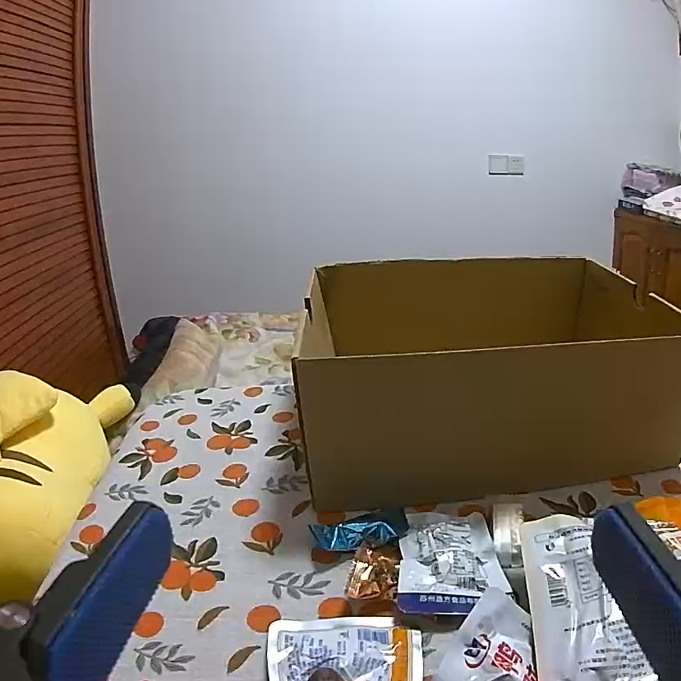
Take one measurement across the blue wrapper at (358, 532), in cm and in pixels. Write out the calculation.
Physical span: about 6.1 cm
Edge pixels: (315, 541), (408, 522)
Span in the image = sqrt((408 - 315)^2 + (541 - 522)^2) = 95 px
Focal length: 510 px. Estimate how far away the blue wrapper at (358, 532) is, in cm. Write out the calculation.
Distance = focal length * physical span / span in the image = 510 * 6.1 / 95 = 32.7 cm
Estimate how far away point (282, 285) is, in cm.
225.4
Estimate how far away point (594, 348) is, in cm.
31.0
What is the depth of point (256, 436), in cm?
45.0
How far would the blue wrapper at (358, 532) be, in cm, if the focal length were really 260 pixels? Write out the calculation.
Distance = focal length * physical span / span in the image = 260 * 6.1 / 95 = 16.7 cm
